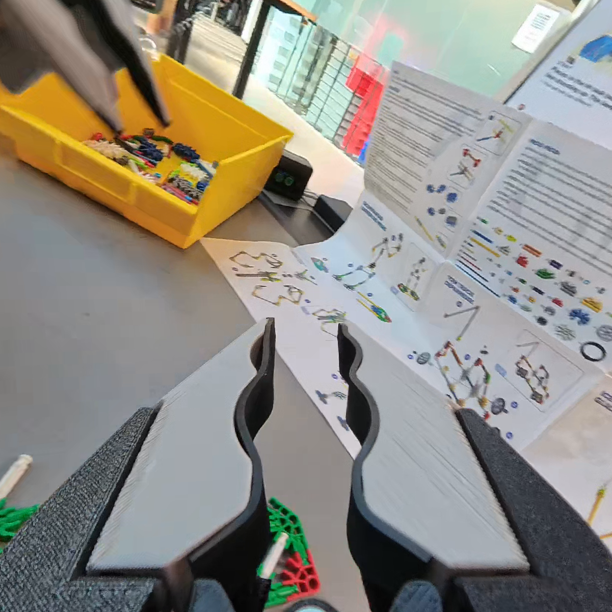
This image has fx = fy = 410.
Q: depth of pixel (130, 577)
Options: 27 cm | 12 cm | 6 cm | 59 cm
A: 6 cm
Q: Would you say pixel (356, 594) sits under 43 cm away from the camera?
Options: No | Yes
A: Yes
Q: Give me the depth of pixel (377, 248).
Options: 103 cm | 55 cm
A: 55 cm
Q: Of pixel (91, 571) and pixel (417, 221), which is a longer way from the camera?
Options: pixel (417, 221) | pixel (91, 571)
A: pixel (417, 221)
